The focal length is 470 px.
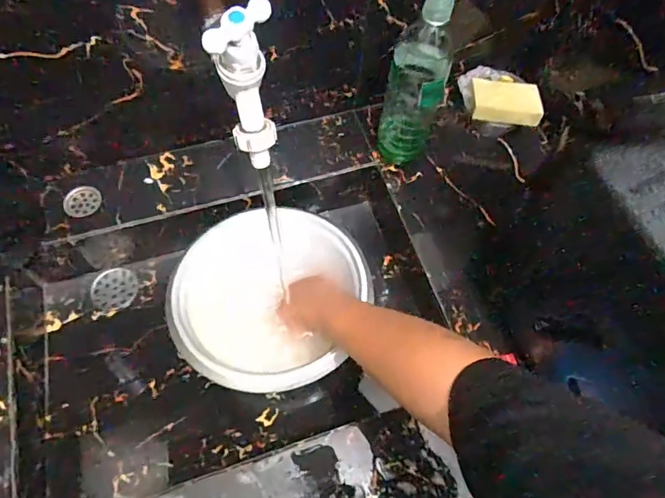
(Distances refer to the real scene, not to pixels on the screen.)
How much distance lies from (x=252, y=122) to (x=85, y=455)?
0.510m

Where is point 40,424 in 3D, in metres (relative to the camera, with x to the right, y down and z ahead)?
(-0.379, 0.227, 0.610)

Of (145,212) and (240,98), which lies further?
(145,212)

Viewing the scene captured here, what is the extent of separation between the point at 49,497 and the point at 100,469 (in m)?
0.058

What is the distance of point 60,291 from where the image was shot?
0.721 metres

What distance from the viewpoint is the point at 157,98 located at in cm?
67.5

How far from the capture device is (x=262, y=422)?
628 mm

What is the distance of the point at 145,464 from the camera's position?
599 millimetres

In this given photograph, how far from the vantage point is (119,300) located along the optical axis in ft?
2.368

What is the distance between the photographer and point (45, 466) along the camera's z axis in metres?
0.587

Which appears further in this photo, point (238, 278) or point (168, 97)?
point (168, 97)

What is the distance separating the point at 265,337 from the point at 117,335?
25.6 centimetres

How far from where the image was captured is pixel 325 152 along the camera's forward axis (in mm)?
722

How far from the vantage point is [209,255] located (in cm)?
61.8

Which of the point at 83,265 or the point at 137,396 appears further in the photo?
the point at 83,265

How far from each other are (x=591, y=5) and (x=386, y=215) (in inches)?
16.17

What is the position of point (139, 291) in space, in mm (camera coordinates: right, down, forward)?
(-303, 66, 734)

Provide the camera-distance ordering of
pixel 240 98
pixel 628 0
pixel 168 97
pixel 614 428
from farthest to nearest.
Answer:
pixel 168 97, pixel 628 0, pixel 614 428, pixel 240 98

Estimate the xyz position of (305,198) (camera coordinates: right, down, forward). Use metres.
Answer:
(-0.042, -0.078, 0.714)

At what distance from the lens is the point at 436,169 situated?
71.7cm

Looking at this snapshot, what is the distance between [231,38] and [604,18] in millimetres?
563

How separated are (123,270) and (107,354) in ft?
0.453

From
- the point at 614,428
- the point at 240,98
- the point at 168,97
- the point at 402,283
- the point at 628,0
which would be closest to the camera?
the point at 240,98
